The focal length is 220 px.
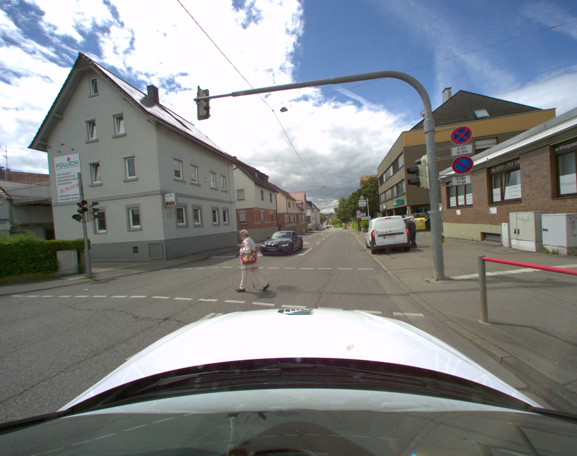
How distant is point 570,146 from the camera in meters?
6.71

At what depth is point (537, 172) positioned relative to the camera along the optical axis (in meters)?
7.85

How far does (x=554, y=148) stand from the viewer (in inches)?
286

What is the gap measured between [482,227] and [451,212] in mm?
3392

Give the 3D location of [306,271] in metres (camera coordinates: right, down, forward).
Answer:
(0.50, 1.57, 7.61)

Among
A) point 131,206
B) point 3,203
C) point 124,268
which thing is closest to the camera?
point 124,268

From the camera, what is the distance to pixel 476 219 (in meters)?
11.6

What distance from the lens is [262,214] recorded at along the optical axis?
29.7 metres

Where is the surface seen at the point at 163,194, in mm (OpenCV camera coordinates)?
(-7910, -1964, 13186)

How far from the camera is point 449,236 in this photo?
584 inches

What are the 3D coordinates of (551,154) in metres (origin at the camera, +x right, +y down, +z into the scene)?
(8.85, -2.43, 7.38)

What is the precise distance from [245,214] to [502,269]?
82.8 ft

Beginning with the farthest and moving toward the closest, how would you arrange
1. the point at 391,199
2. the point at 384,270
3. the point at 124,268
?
1. the point at 391,199
2. the point at 124,268
3. the point at 384,270

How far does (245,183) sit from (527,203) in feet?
81.9

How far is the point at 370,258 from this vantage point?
390 inches

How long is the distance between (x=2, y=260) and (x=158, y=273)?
525 centimetres

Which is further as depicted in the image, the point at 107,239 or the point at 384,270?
the point at 107,239

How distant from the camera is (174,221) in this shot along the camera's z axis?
1400cm

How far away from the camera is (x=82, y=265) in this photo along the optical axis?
9.70 m

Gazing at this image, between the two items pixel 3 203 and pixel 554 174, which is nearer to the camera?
pixel 554 174

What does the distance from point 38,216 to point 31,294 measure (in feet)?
54.8

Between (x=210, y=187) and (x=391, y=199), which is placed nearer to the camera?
(x=210, y=187)

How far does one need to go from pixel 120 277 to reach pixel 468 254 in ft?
45.7
